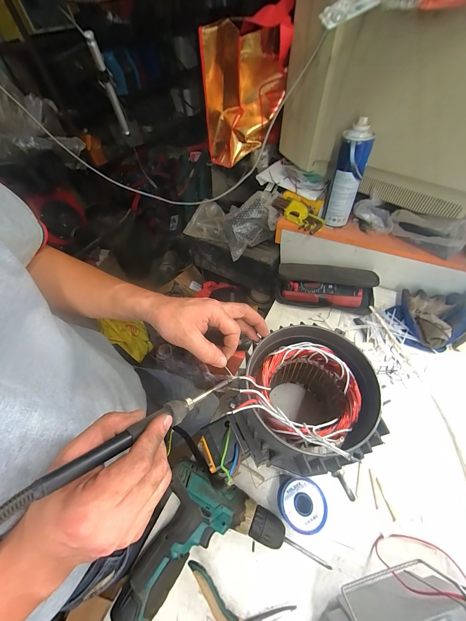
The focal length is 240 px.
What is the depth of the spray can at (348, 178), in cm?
55.4
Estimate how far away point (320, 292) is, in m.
0.573
